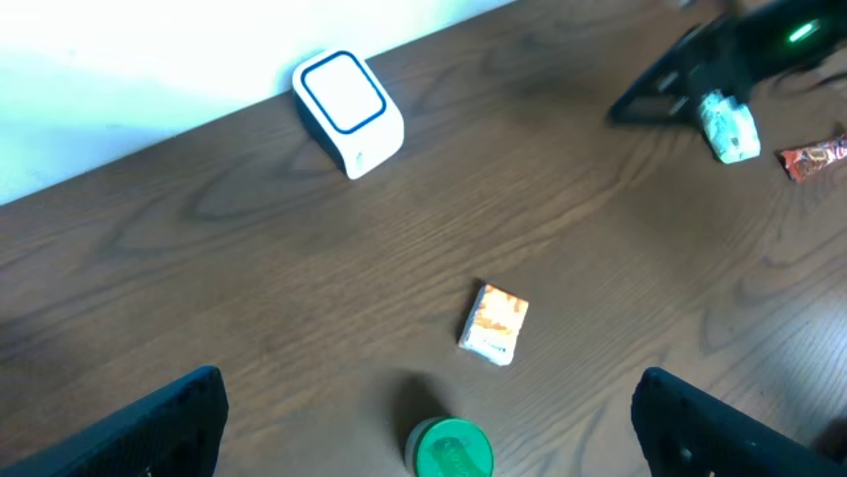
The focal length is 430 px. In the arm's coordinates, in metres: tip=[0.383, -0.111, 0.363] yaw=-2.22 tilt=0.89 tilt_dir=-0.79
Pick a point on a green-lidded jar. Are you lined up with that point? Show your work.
Green-lidded jar: at (447, 445)
Spot straight below the gripper: (364, 420)
Gap right in the image ≈ 0.068 m
Gap up in the image ≈ -0.020 m
Image right, in the arm's axes = (cos(yaw), sin(yaw)) = (cos(-2.22), sin(-2.22)) = (-0.605, -0.797)
Image up, in the arm's axes = (-sin(yaw), cos(yaw)) = (0.797, -0.605)
Move = gap right × image right + gap up × image up = 0.068 × (-0.605, -0.797) + (-0.020) × (0.797, -0.605) = (-0.057, -0.042) m
Goal = tip + move = (0.383, -0.111) + (-0.057, -0.042) = (0.326, -0.153) m
Distance to move = √((-0.057)² + (-0.042)²) = 0.071 m
Lined up (within 0.02 m)? 0.071 ≥ 0.02, so no
